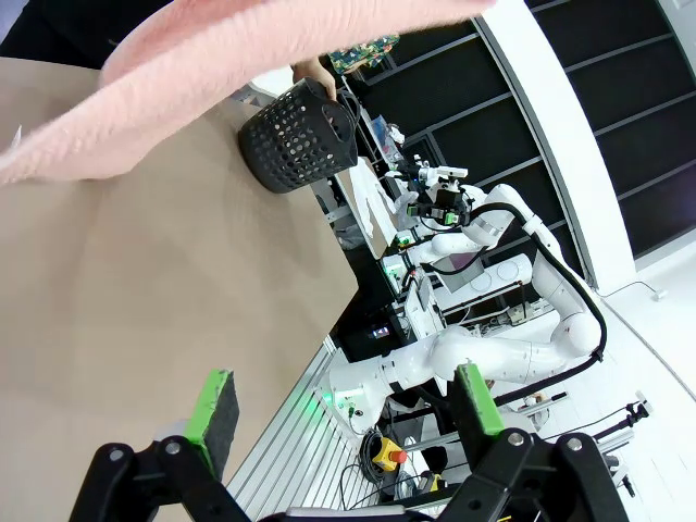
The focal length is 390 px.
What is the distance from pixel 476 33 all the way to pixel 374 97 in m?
1.361

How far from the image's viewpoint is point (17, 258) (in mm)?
281

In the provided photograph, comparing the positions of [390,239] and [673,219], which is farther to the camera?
[673,219]

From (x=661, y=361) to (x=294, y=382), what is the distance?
10.687 feet

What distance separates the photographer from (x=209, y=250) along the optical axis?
580mm

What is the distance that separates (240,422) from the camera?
1.603ft

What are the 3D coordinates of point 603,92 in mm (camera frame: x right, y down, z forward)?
(2677, -1826, 3216)

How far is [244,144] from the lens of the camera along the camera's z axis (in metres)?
0.806

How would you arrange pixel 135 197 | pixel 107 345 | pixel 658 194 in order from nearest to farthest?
1. pixel 107 345
2. pixel 135 197
3. pixel 658 194

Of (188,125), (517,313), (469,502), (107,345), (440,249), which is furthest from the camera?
(517,313)

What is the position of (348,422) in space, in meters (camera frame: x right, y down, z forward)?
(0.005, 0.410, 0.994)

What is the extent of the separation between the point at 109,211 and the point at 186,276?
0.142 metres

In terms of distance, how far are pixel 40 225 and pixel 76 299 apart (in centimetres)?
8.7

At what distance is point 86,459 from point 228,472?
19.1 centimetres

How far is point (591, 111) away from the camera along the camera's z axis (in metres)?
3.316

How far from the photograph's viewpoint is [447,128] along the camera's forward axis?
156.28 inches

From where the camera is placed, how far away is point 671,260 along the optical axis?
3380mm

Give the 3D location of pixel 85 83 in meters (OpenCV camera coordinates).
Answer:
(-0.370, -0.262, 0.429)

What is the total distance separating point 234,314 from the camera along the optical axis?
0.580 m

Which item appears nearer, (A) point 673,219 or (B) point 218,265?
(B) point 218,265

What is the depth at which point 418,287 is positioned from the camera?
2.524 meters

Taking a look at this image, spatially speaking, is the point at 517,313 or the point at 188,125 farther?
the point at 517,313

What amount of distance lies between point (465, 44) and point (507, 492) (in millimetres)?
4453
